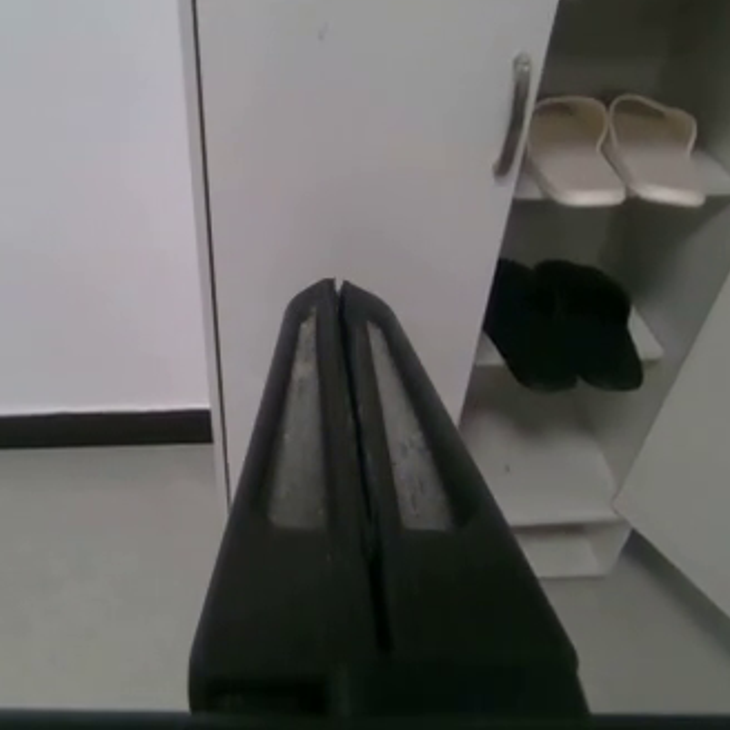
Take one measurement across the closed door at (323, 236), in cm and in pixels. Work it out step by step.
Physical size ≈ 23.1 cm
Edge pixels: (212, 238), (502, 234)
Apparent size = √((502 - 212)² + (238 - 234)²) = 290 px
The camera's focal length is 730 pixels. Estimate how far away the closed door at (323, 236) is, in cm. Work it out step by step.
Depth = focal length × physical size / apparent size = 730 × 23.1 / 290 = 58.1 cm
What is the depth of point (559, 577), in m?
0.97
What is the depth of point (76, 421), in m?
1.07
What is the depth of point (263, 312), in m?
0.62
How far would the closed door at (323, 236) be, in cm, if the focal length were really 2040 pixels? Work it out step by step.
Depth = focal length × physical size / apparent size = 2040 × 23.1 / 290 = 162.5 cm
